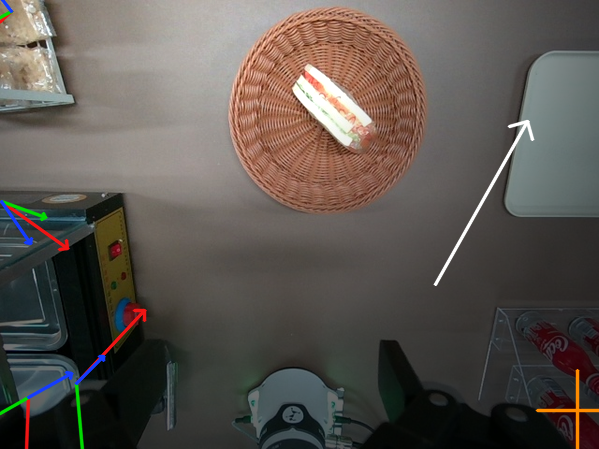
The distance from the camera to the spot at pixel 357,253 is 66.3 cm.
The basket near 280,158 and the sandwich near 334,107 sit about 14.1 cm from each other.
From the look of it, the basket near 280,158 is 59.7 cm from the camera.
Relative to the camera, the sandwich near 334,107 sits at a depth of 49.1 cm.
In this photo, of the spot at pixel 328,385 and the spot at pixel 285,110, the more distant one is the spot at pixel 328,385.
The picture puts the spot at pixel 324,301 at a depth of 69.4 cm.
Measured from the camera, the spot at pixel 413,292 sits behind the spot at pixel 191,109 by 10.4 cm.
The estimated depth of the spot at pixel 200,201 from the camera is 63.2 cm.
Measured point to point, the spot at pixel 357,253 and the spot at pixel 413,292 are 13.7 cm apart.
